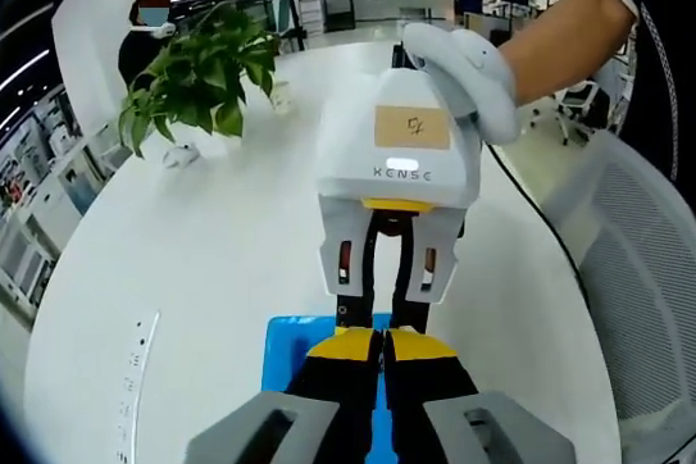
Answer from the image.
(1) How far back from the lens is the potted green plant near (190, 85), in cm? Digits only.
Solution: 37.0
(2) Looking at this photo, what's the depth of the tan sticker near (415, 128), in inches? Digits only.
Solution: 3.5
